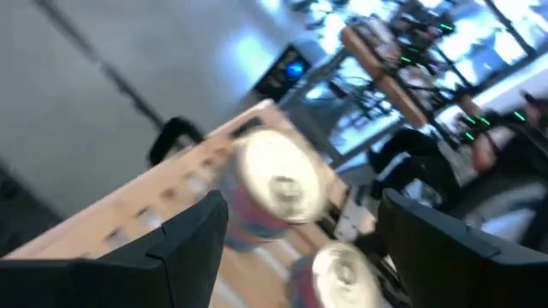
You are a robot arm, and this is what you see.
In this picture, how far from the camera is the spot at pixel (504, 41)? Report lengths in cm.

270.8 centimetres

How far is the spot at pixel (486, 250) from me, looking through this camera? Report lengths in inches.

2.4 inches

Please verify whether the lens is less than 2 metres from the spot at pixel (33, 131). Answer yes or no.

Yes

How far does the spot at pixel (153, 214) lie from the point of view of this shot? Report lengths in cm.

20.9 centimetres

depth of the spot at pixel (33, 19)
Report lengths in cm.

124.8 centimetres

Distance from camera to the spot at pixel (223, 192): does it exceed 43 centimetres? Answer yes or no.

No

